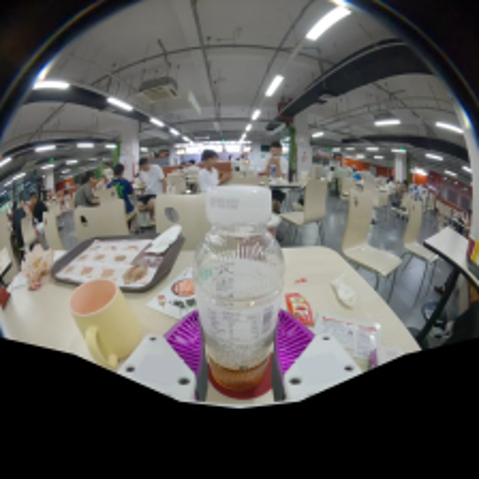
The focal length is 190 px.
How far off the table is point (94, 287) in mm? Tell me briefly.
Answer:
Point (94, 287) is 77 millimetres above the table.
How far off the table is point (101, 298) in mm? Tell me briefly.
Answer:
Relative to the table, the height of point (101, 298) is 57 millimetres.
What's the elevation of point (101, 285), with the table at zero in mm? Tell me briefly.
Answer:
Point (101, 285) is 78 millimetres above the table.
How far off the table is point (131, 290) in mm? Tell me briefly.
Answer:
Relative to the table, the height of point (131, 290) is 0 millimetres.
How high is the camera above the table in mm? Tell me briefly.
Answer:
The lens's height over the table is 218 millimetres.
